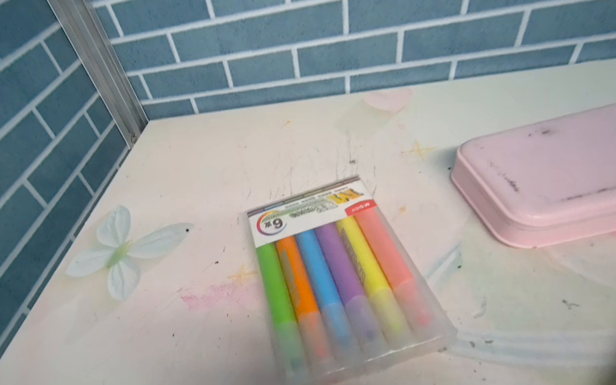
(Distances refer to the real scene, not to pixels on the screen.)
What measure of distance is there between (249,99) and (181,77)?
0.098m

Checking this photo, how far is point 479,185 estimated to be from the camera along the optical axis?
0.250 metres

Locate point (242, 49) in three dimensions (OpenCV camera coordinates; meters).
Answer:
(-0.086, -0.169, 0.427)

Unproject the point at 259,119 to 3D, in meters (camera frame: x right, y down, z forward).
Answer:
(-0.062, -0.081, 0.406)

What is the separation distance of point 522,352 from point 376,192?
14.2 cm

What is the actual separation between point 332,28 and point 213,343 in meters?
0.347

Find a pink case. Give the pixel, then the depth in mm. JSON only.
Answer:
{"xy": [608, 165], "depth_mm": 241}

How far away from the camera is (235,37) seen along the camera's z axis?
418 millimetres

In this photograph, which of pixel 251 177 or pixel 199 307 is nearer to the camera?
pixel 199 307

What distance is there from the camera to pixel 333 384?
7.36 inches

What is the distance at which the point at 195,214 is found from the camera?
0.305 metres

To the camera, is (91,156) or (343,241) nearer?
(343,241)

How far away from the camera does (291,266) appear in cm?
23.1

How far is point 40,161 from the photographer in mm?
331

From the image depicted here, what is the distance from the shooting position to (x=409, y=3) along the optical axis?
387 millimetres

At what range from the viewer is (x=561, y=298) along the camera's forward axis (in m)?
0.213

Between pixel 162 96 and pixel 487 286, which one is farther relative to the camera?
pixel 162 96

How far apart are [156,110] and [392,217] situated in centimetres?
38.6
